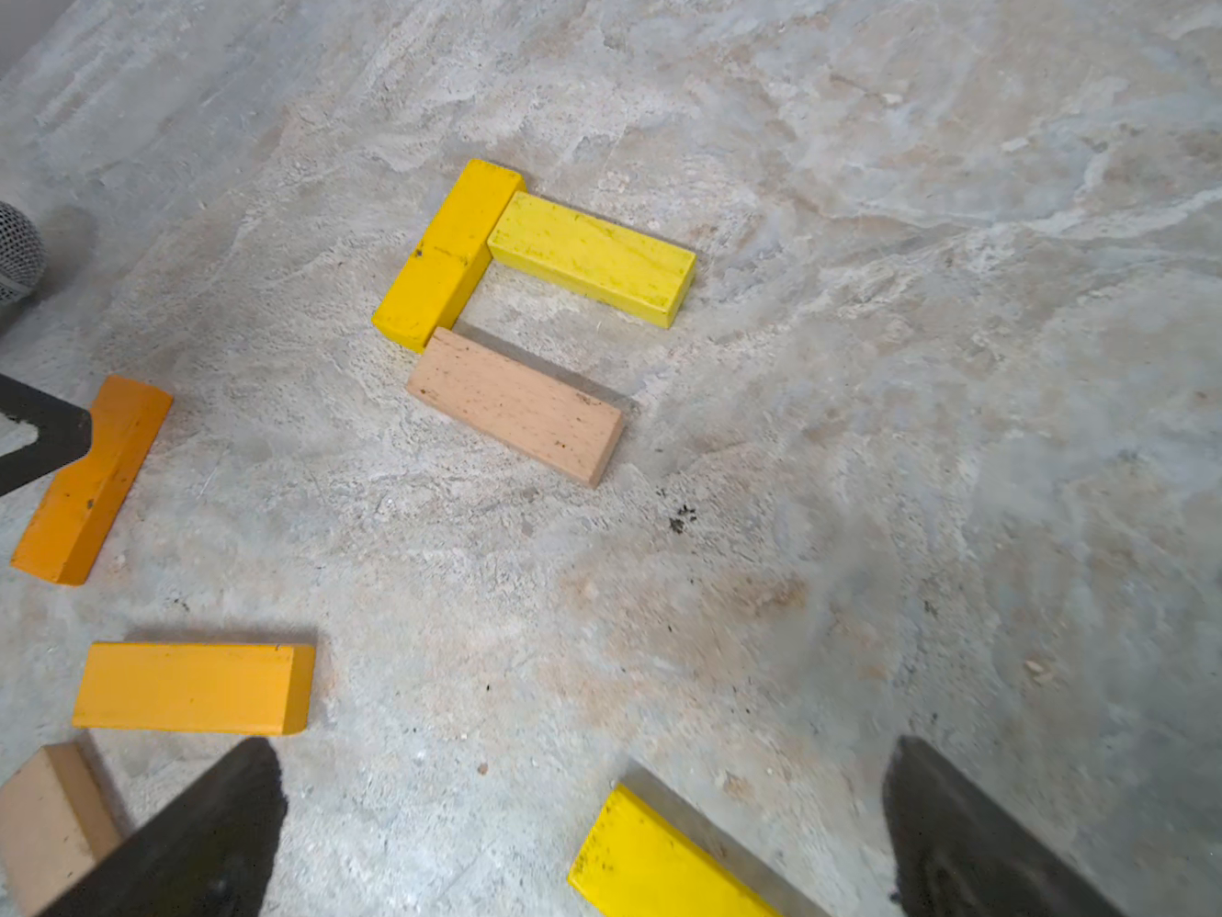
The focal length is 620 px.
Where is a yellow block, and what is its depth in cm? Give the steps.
Pixel: (448, 261)
Opposite edges: (398, 342), (506, 169)
Size in pixels = √((506 - 398)² + (342 - 169)²) = 204 px
Physical size ≈ 9.3 cm
Distance from the camera = focal length × physical size / size in pixels = 620 × 9.3 / 204 = 28.3 cm
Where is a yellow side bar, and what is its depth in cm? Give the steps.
Pixel: (583, 254)
Opposite edges: (500, 219), (685, 293)
Size in pixels = √((685 - 500)² + (293 - 219)²) = 199 px
Physical size ≈ 9.2 cm
Distance from the camera = focal length × physical size / size in pixels = 620 × 9.2 / 199 = 28.7 cm
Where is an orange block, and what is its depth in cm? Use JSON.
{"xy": [87, 491], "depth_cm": 28.0}
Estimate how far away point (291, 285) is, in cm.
31.7
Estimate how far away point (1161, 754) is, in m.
0.191
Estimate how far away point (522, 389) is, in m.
0.255
